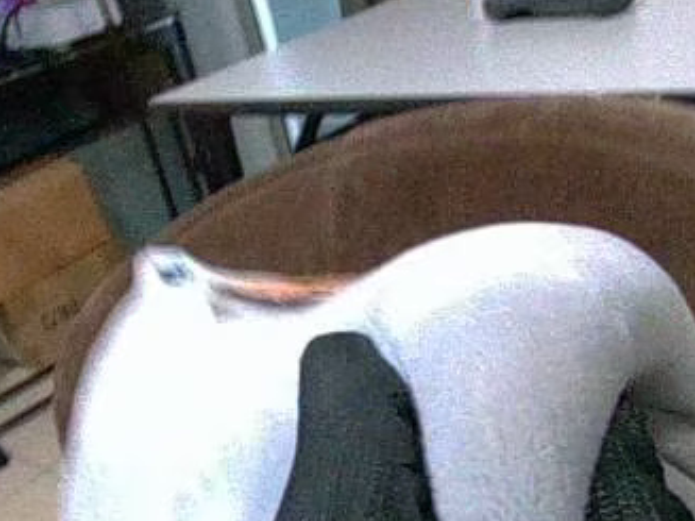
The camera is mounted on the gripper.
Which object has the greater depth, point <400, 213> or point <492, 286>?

point <400, 213>

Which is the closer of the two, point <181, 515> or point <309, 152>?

point <181, 515>

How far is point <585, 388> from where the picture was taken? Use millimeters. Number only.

67

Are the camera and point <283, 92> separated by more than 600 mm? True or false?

true

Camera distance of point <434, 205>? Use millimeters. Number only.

743

